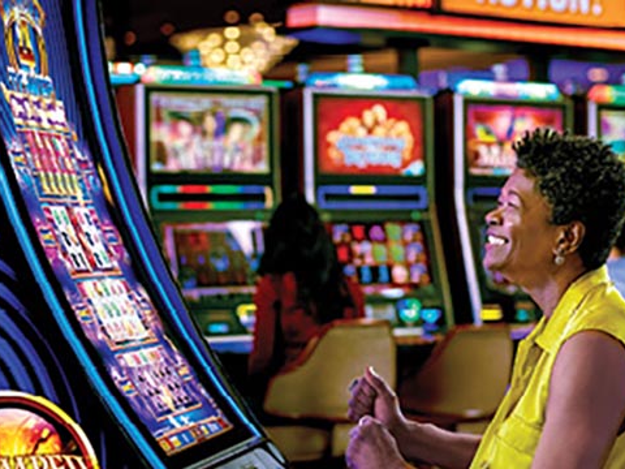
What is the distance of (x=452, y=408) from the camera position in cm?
530

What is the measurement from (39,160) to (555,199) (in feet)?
4.04

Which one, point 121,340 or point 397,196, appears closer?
point 121,340

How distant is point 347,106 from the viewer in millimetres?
6516

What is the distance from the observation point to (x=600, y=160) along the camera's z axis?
1.98 meters

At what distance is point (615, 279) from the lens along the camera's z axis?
5.56 m

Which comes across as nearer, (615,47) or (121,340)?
(121,340)

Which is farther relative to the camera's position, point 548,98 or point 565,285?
point 548,98

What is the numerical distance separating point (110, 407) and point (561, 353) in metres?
1.09

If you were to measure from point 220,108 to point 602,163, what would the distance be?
431 cm

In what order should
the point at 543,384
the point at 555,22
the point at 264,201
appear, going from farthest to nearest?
the point at 555,22
the point at 264,201
the point at 543,384

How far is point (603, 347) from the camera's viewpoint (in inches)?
73.6

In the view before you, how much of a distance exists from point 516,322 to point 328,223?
41.9 inches

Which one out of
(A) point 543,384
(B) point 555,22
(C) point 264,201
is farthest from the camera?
(B) point 555,22

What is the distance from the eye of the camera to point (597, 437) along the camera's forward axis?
1.84m

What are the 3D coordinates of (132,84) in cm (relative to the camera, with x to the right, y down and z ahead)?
(-76, -63, 596)

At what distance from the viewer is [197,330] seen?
319cm

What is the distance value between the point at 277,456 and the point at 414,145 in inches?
143

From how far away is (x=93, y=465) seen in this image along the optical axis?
2686 mm

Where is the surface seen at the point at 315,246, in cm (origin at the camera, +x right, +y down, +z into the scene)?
(1, 5, 558)

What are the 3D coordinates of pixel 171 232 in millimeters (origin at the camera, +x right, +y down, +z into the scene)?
(-591, -8, 5959)

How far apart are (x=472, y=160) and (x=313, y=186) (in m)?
0.89

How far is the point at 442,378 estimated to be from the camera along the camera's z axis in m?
5.30
